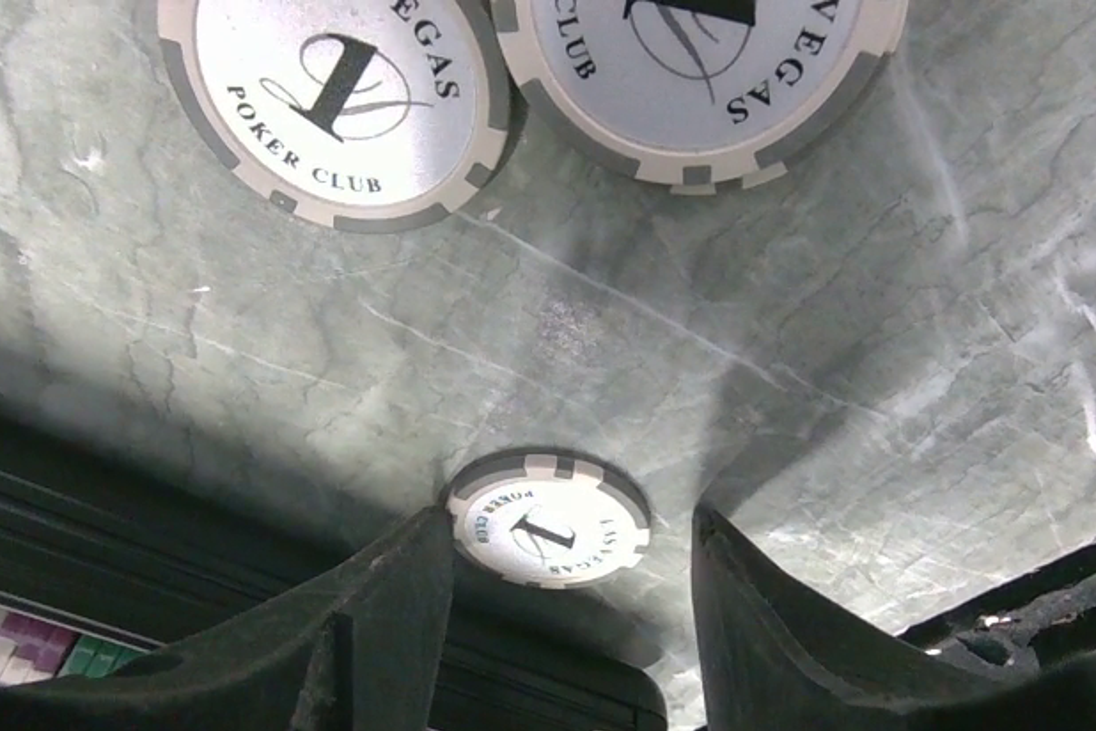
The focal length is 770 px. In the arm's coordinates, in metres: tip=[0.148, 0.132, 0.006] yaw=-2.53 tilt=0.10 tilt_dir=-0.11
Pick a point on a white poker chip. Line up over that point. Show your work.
White poker chip: pixel (343, 93)
Going straight down, the gripper lands at: (569, 519)
Error right in the picture ≈ -0.022 m
Error up in the picture ≈ 0.083 m
Picture right, in the arm's axes = (cos(yaw), sin(yaw)) = (cos(-2.53), sin(-2.53)) = (-0.819, -0.574)
Picture up, in the arm's axes = (-sin(yaw), cos(yaw)) = (0.574, -0.819)
Move = error right × picture right + error up × picture up = -0.022 × (-0.819, -0.574) + 0.083 × (0.574, -0.819) = (0.066, -0.055) m
Goal = tip + move = (0.148, 0.132) + (0.066, -0.055) = (0.214, 0.077) m
Length of the move = √(0.066² + (-0.055)²) = 0.086 m
Lined up before the move (within 0.02 m)? 0.086 ≥ 0.02, so no
